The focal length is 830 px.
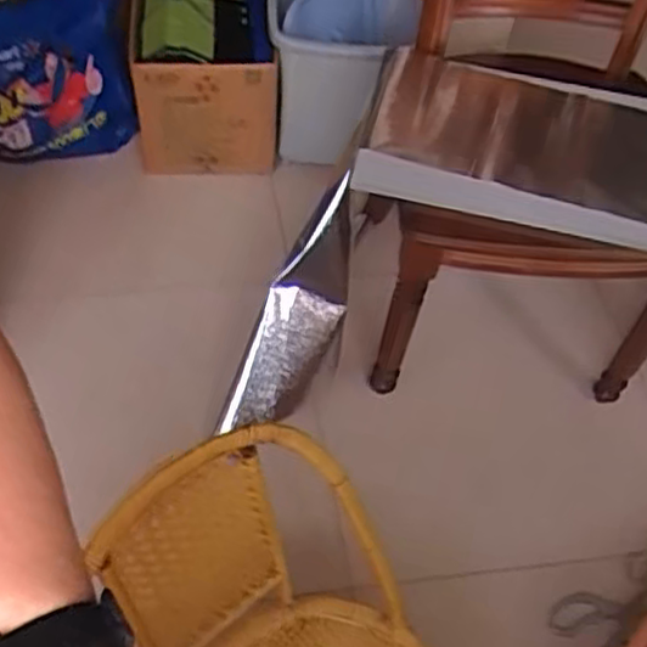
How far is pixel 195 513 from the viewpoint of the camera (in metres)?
0.81

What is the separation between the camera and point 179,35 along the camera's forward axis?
1.54 meters

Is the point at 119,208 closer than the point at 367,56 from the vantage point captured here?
No

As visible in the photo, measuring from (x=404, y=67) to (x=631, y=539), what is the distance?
0.82m

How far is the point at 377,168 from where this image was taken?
116.4 cm

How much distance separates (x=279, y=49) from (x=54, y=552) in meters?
1.33

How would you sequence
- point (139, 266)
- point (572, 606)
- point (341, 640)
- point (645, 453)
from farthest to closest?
point (139, 266), point (645, 453), point (572, 606), point (341, 640)

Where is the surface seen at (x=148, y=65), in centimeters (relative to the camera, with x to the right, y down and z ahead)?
(-30.3, -44.9, 142.6)

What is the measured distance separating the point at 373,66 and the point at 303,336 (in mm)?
528

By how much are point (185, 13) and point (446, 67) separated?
527 mm

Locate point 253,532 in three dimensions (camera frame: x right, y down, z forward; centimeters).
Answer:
(-7.3, 21.7, 86.8)

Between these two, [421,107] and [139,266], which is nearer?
[421,107]

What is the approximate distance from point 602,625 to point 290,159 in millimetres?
1032

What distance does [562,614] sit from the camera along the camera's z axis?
1248 mm

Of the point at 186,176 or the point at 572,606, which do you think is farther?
the point at 186,176

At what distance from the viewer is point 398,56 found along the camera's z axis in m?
1.27

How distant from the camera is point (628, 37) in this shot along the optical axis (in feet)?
4.51

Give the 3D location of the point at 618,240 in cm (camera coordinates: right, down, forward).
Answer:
(39.5, -11.2, 114.3)

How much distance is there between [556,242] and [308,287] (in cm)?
37.4

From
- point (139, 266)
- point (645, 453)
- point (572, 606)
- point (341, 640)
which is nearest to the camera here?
point (341, 640)

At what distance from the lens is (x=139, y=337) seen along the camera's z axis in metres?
1.57

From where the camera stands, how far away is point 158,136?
161.1 cm

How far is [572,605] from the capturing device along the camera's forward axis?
1.26 m
